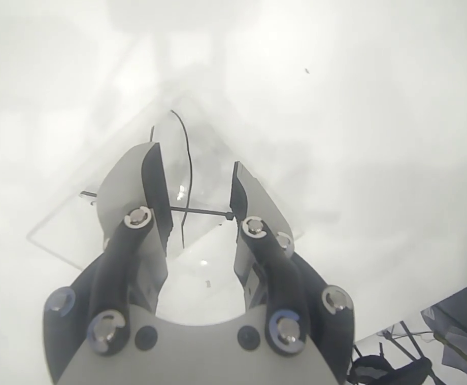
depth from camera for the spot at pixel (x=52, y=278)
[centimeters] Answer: approx. 16.4 centimeters
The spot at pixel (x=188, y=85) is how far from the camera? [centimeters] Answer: approx. 12.2 centimeters
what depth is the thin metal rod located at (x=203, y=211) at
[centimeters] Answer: approx. 16.6 centimeters
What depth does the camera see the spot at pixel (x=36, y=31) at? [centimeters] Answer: approx. 9.1 centimeters
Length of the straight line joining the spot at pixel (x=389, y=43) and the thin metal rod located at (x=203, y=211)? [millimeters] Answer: approx. 151 millimeters
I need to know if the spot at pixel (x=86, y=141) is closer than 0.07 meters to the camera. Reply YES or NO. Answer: NO
